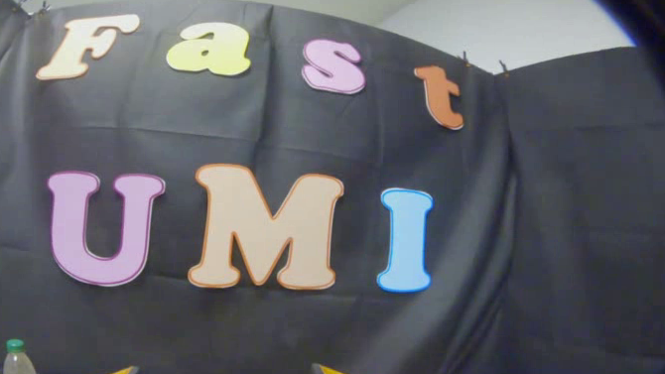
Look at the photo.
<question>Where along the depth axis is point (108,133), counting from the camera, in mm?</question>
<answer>The camera is 653 mm from point (108,133).</answer>
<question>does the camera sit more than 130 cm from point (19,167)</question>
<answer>no</answer>
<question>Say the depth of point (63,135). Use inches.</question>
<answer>Roughly 23.8 in.</answer>
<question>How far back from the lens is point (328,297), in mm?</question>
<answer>784 mm or so.</answer>
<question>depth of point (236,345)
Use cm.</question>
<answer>Around 65.9 cm.</answer>
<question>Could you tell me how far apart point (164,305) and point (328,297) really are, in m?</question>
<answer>Around 0.408 m.</answer>
